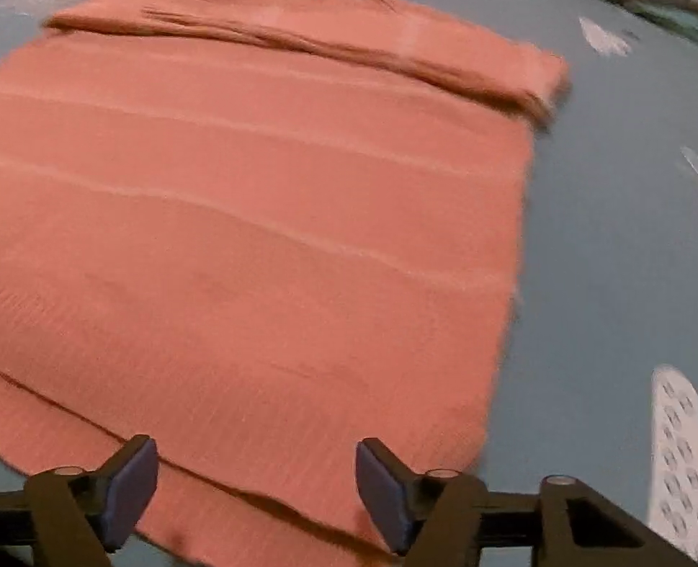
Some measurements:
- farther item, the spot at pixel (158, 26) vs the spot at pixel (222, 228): the spot at pixel (158, 26)
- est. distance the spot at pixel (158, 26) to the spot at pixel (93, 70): 3 inches
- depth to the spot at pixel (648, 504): 8 inches
